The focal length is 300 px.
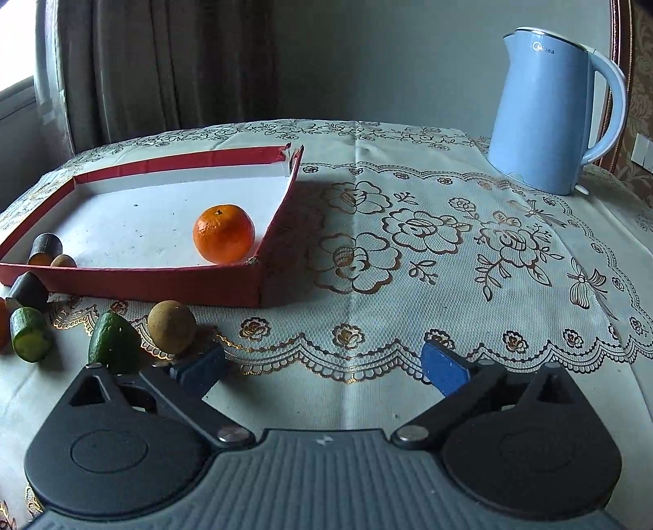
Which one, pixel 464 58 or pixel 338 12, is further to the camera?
pixel 338 12

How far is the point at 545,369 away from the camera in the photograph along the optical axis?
2.84 inches

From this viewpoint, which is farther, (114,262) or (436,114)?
(436,114)

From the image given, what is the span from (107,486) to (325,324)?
144 millimetres

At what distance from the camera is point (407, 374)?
0.15m

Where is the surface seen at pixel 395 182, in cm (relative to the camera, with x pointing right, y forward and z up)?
(7.8, 31.8, 9.7)

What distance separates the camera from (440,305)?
0.18 m

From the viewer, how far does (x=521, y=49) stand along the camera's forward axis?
267 millimetres

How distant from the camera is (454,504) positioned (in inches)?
1.40

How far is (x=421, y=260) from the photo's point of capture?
0.22 m

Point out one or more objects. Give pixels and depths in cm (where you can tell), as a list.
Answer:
- floral lace cloth (449, 252)
- brown longan (171, 326): 14.3 cm
- red tray (134, 281): 16.5 cm
- light blue electric kettle (551, 110): 27.5 cm
- small brown fruit (63, 261)
- orange mandarin (224, 233): 19.1 cm

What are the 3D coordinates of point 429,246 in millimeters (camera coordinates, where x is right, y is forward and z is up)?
(83, 228, 19)

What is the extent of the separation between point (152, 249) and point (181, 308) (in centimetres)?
10.8

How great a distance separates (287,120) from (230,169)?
0.926ft

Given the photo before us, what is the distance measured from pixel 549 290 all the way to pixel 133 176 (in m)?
0.45

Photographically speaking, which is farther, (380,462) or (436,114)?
(436,114)

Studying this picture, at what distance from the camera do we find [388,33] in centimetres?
79.3

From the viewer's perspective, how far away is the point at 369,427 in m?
0.13
